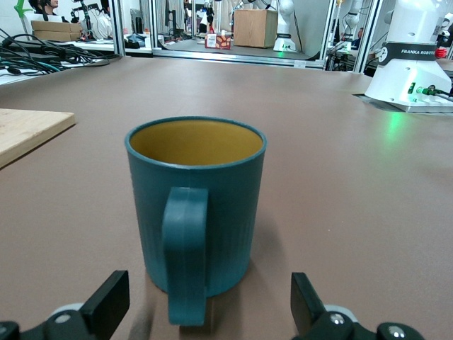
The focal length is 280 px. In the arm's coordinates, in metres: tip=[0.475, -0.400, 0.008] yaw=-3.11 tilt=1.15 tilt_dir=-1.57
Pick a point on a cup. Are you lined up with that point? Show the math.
Cup: at (194, 206)
Where the gripper would land if lowered vertically: (211, 276)
Gap right in the image ≈ -0.007 m
Gap up in the image ≈ -0.015 m (measured in the arm's xy plane; from this camera angle, the point appears above the landing spot)
Image right, in the arm's axes = (cos(yaw), sin(yaw)) = (cos(-3.11), sin(-3.11)) = (-1.000, -0.032)
Image up, in the arm's axes = (-sin(yaw), cos(yaw)) = (0.032, -1.000)
Move = gap right × image right + gap up × image up = -0.007 × (-1.000, -0.032) + (-0.015) × (0.032, -1.000) = (0.007, 0.015) m
Goal = tip + move = (0.475, -0.400) + (0.007, 0.015) = (0.482, -0.385) m
Length of the move = √(0.007² + 0.015²) = 0.017 m
Lined up (within 0.02 m)? 0.017 < 0.02, so yes
